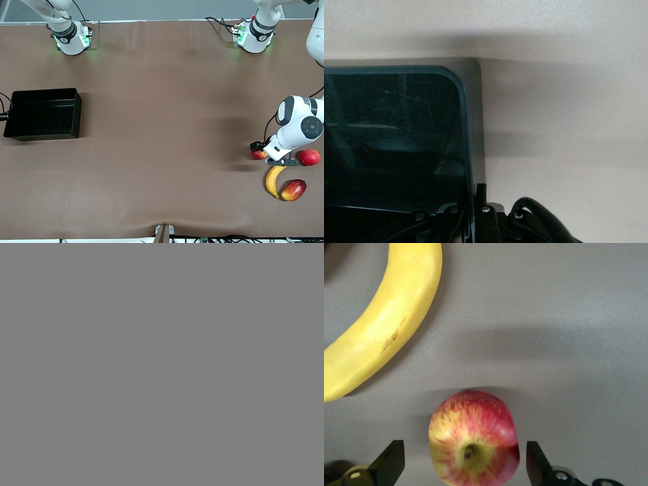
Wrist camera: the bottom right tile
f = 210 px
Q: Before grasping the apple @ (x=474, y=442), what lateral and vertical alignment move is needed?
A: Correction is 0.8 cm to the right and 1.8 cm up.
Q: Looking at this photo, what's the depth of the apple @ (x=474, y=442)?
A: 14.0 cm or so.
